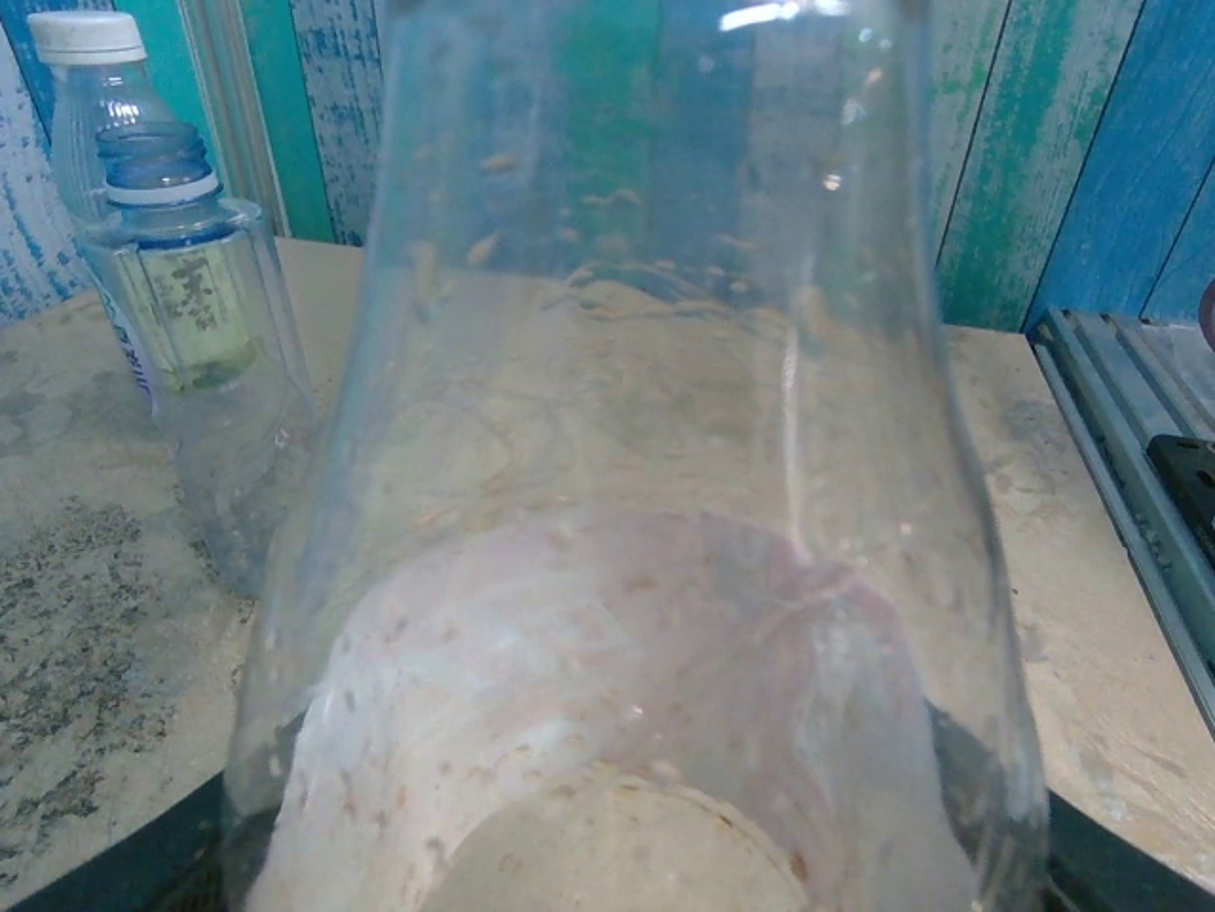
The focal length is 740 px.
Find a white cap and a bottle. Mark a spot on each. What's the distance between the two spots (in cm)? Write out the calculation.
White cap: pixel (69, 38), depth ≈ 30.6 cm
Bottle: pixel (183, 255), depth ≈ 22.5 cm
Offset in the image plane ≈ 14.7 cm
Depth offset = 30.6 - 22.5 = 8.1 cm
Total distance = sqrt(offset in the image plane^2 + depth offset^2) = sqrt(14.7^2 + 8.1^2) = 16.8 cm
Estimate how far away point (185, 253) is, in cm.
22.6
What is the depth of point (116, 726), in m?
0.261
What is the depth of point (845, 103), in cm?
53.3
